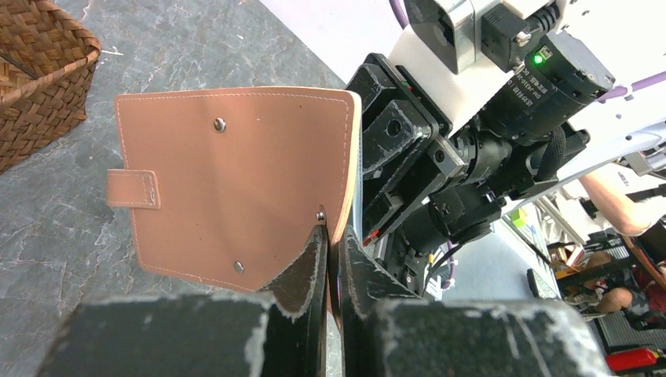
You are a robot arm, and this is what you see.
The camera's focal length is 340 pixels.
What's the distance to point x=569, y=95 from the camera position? 18.4 centimeters
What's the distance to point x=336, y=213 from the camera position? 12.5 centimeters
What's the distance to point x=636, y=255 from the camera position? 265.0 centimeters
